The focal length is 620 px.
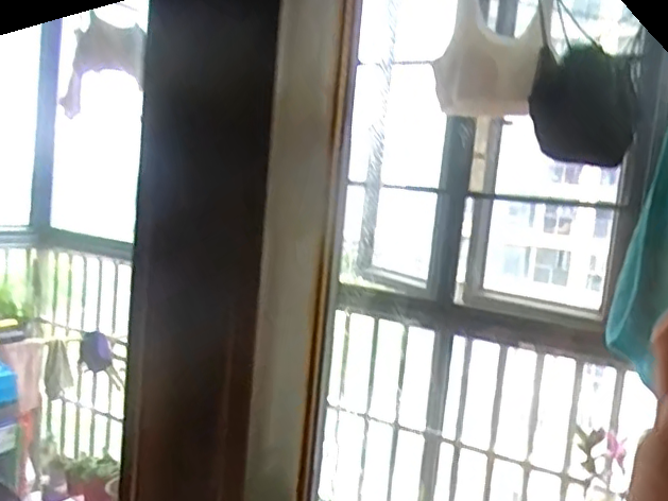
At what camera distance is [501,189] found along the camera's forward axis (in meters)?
2.021

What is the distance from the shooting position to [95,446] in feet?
8.623

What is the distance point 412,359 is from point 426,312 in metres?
0.152

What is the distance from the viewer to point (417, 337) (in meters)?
1.870

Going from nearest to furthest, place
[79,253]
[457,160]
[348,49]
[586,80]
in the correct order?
[348,49]
[586,80]
[457,160]
[79,253]

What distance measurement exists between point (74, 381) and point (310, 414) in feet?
8.084

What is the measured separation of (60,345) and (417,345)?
142.2cm

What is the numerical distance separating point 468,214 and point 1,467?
5.227 feet

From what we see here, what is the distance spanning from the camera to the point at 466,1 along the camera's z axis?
129.5 cm

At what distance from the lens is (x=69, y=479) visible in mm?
2539

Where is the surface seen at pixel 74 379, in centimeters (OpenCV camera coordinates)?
(-104.4, 52.0, 250.4)

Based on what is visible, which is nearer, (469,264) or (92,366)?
(469,264)

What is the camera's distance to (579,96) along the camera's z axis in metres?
1.256

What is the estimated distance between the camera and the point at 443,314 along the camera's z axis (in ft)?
6.581

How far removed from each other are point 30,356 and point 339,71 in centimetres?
238.9

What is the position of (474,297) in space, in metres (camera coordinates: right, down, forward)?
(0.457, 0.154, 2.027)

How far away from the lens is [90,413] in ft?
8.626

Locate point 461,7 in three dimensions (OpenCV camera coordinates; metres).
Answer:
(0.269, -0.512, 1.311)

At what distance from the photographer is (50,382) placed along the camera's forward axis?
251.2 centimetres

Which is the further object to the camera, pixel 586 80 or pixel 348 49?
pixel 586 80

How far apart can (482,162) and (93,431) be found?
6.360 feet

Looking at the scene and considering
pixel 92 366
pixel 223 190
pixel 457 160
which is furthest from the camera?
pixel 92 366

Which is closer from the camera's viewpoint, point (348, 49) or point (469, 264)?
point (348, 49)
